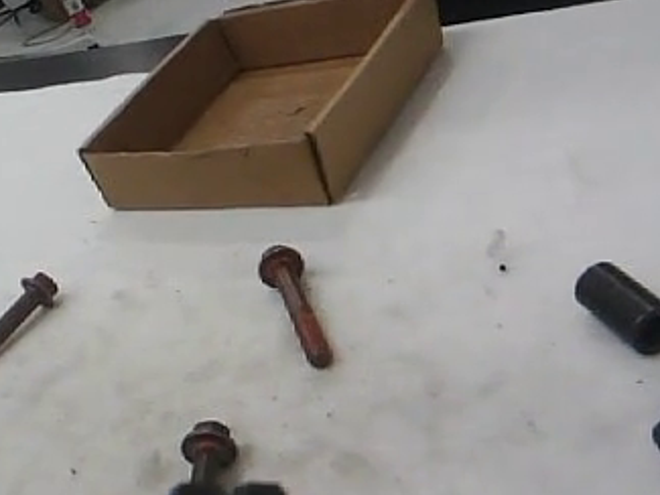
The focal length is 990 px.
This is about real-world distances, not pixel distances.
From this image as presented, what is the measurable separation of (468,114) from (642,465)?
0.793ft

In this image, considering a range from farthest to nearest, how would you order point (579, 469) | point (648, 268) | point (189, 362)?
point (189, 362), point (648, 268), point (579, 469)

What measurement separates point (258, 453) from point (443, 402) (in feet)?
0.23

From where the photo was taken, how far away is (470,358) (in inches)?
14.38

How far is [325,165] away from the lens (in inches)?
18.39

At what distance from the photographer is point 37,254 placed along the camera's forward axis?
54.2 cm

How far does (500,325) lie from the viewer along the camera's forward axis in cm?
37.3

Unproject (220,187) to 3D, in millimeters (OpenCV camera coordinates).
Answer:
(-56, -31, 503)

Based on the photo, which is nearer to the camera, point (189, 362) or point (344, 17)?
point (189, 362)

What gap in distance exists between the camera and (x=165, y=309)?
1.491 ft

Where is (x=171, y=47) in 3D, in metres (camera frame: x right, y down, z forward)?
(-0.119, -0.150, 0.744)

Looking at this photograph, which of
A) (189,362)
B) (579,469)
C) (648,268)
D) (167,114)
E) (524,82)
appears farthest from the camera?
(167,114)

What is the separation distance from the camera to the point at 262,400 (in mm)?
382

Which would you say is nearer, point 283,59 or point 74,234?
point 74,234

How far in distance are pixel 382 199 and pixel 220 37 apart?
0.22 metres

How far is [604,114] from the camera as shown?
18.33 inches

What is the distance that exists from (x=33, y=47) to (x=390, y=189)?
309.7cm

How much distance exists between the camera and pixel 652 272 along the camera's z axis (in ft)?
1.22

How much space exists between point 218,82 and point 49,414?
0.908 feet

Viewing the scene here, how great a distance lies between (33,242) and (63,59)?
29.5cm

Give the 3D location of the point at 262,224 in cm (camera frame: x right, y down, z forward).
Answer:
(-3.3, -1.2, 48.7)

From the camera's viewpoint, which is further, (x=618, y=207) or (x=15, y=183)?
(x=15, y=183)

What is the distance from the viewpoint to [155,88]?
582mm
